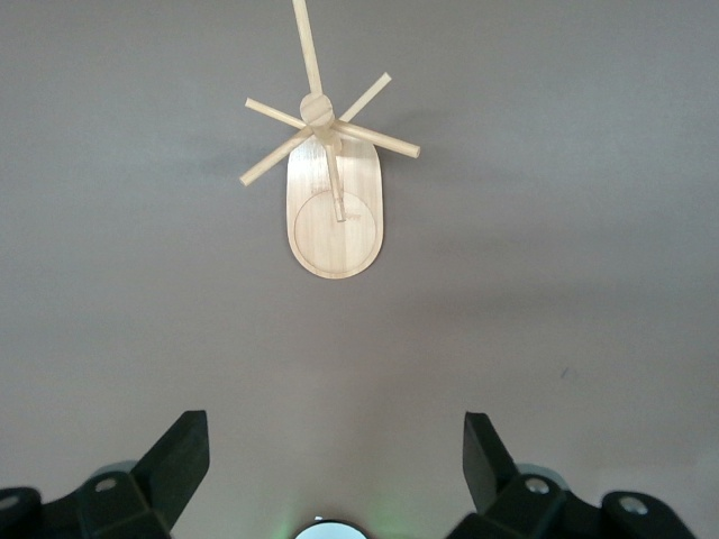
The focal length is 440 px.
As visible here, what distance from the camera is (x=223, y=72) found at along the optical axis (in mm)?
590

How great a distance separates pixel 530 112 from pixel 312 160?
12.36 inches

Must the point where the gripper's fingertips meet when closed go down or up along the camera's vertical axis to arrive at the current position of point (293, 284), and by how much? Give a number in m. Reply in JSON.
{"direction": "up", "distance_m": 0.047}

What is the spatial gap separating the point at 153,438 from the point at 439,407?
0.462m

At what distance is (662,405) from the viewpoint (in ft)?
2.303

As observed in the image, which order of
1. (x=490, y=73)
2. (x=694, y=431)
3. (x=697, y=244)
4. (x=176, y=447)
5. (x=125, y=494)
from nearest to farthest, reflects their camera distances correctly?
1. (x=125, y=494)
2. (x=176, y=447)
3. (x=490, y=73)
4. (x=697, y=244)
5. (x=694, y=431)

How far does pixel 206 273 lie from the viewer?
644mm

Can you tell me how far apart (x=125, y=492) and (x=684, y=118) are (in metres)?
0.779

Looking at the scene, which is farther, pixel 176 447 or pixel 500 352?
pixel 500 352

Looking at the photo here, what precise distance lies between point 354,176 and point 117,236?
1.166ft

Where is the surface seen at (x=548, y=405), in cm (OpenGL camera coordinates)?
(29.9, -21.2, -69.8)

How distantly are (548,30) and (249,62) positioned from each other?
16.16 inches

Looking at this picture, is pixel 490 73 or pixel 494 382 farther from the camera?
pixel 494 382

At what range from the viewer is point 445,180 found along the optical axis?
0.625 meters

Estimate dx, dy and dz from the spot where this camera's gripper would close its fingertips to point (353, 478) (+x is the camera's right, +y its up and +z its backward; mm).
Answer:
(-6, -276, -553)

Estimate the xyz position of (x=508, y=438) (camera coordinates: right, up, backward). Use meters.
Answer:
(0.238, -0.268, -0.708)

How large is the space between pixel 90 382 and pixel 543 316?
0.710m

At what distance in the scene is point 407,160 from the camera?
61.9 cm

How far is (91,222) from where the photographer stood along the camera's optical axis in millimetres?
625

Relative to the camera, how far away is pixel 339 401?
2.260 feet

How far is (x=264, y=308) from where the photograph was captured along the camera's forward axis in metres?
0.656

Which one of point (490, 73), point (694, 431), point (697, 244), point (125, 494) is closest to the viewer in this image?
point (125, 494)

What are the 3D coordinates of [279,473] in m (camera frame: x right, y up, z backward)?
(-0.138, -0.327, -0.712)

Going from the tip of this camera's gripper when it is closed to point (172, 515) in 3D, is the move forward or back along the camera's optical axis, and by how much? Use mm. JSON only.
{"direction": "back", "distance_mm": 44}

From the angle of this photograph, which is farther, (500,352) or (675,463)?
(675,463)

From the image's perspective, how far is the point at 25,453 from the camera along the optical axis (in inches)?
27.28

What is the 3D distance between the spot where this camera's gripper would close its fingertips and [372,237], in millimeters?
479
